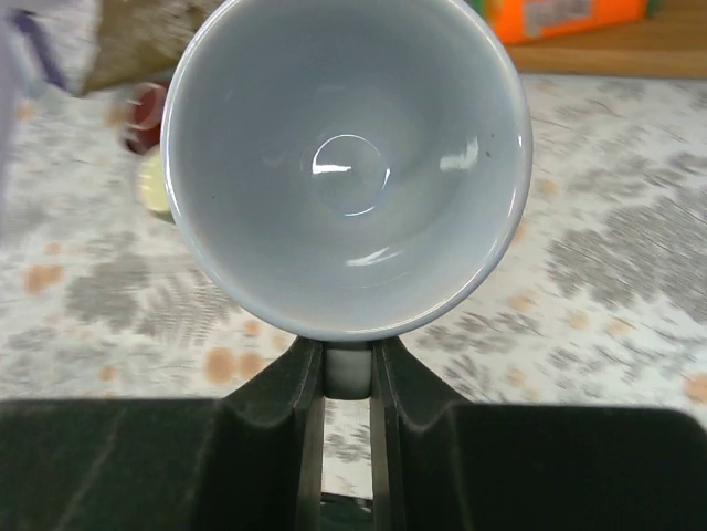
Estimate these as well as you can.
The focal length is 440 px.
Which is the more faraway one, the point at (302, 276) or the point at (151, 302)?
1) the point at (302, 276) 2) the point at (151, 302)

2

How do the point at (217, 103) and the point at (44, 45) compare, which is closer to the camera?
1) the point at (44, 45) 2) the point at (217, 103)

2

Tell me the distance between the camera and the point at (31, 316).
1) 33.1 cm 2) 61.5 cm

2

